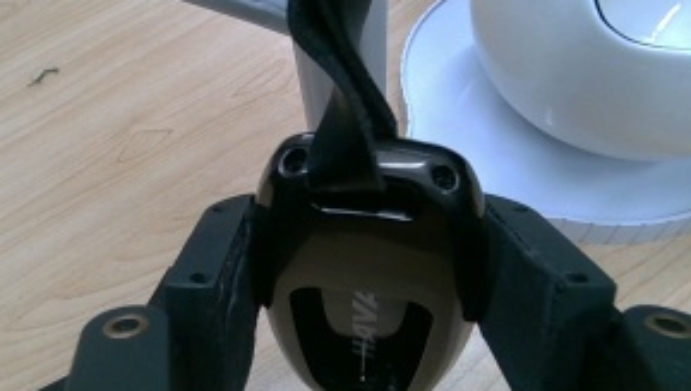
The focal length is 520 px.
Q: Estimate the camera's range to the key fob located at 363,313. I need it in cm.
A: The depth is 10.4 centimetres.
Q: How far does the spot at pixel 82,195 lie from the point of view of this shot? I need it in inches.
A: Estimated at 9.7 inches.
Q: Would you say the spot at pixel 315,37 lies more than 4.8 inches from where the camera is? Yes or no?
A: no
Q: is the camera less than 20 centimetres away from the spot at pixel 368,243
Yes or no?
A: yes
